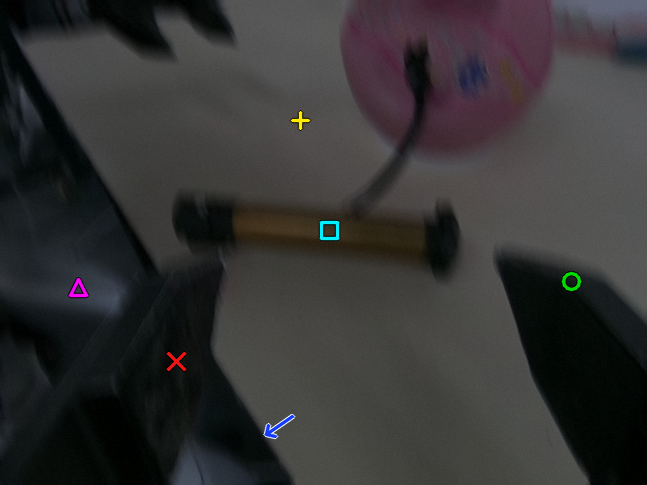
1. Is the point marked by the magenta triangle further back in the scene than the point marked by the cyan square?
yes
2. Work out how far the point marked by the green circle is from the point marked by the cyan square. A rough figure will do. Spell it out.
eight inches
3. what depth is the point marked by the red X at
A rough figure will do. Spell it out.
three inches
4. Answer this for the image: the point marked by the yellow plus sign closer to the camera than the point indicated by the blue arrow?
no
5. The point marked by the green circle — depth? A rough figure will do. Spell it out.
three inches
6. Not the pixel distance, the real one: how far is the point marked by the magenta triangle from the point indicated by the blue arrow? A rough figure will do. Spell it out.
thirteen inches
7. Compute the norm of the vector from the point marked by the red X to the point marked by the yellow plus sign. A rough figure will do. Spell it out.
sixteen inches
